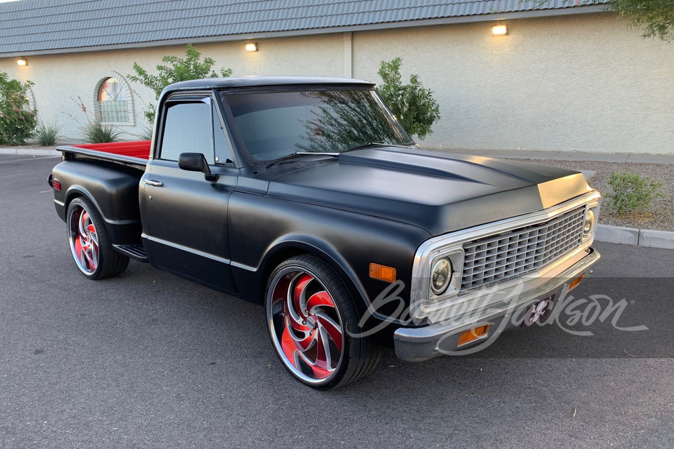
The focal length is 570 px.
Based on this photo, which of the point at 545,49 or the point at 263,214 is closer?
the point at 263,214

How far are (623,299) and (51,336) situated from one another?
440 cm

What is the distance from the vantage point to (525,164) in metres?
3.89

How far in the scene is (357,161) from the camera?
3.81 m

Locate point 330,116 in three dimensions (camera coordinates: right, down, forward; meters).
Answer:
(-0.05, -0.80, 4.21)

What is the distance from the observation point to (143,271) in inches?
223

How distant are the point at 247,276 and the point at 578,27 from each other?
10612 millimetres

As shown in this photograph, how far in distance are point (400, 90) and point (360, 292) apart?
943 cm

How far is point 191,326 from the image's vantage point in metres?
4.33

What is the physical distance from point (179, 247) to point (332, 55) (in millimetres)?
11367

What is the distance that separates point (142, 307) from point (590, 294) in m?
3.68

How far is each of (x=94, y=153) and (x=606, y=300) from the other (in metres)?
4.67

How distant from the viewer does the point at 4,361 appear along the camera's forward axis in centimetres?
378

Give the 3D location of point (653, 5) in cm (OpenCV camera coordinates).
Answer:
(378, -262, 679)

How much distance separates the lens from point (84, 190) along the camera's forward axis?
510 centimetres

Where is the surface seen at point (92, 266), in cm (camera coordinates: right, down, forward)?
(-232, 40, 539)

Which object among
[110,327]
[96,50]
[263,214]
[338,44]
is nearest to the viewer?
[263,214]

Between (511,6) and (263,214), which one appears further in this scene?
(511,6)

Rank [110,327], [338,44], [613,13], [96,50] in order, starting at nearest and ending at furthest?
[110,327] < [613,13] < [338,44] < [96,50]

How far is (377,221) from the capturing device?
115 inches

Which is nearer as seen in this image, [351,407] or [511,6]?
[351,407]

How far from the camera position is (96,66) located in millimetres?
18969

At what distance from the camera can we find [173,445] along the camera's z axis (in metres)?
2.86
